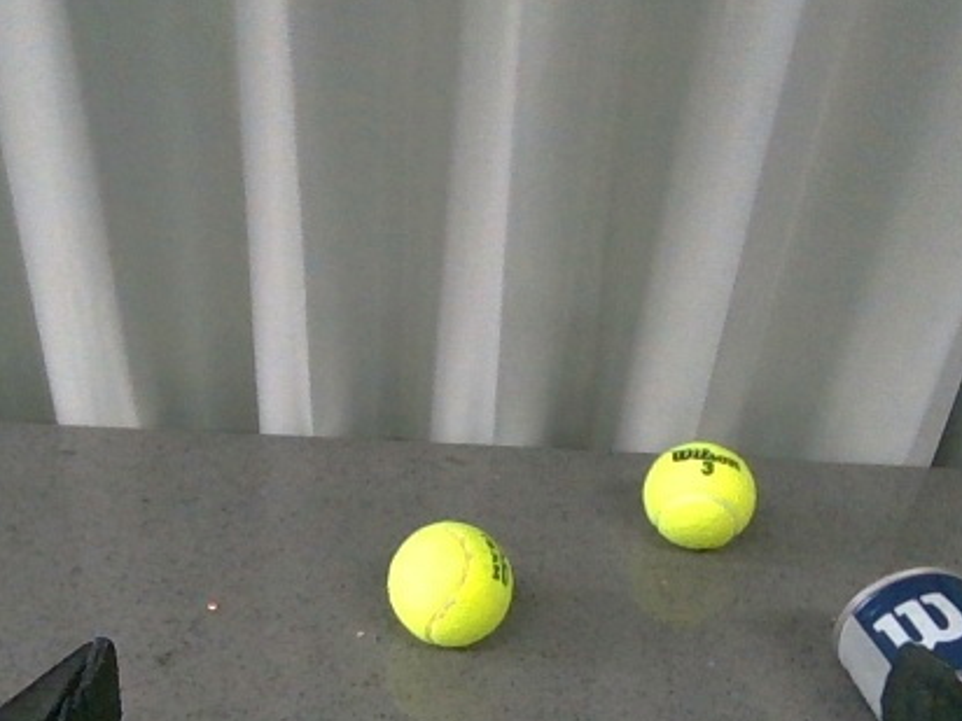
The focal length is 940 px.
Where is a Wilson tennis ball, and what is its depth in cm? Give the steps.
Position in the image: (701, 488)
Edge pixels: (650, 470), (748, 519)
Apparent span = sqrt((748 - 650)**2 + (519 - 470)**2) = 110 px
Real span ~ 6.7 cm
Depth = focal length * real span / apparent span = 940 * 6.7 / 110 = 57.3 cm
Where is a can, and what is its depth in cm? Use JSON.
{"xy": [930, 610], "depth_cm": 42.4}
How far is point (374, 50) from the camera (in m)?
0.575
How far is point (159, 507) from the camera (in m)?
0.616
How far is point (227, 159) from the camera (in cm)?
61.8
